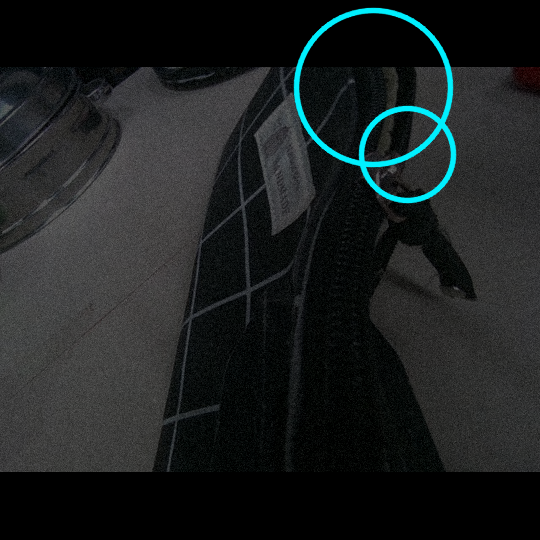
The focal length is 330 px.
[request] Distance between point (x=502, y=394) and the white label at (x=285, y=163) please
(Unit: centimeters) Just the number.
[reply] 10.5
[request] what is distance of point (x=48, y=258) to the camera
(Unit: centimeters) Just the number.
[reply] 27.2
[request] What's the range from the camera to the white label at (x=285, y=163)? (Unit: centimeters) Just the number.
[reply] 12.9
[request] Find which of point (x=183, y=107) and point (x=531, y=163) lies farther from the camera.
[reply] point (x=183, y=107)
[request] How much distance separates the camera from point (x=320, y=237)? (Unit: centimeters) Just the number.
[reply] 7.1
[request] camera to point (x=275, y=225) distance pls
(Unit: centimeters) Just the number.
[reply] 12.3
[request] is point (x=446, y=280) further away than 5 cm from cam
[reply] yes
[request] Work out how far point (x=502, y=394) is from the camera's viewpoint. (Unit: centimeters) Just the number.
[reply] 9.6
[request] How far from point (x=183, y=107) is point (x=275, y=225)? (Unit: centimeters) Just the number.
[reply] 27.4
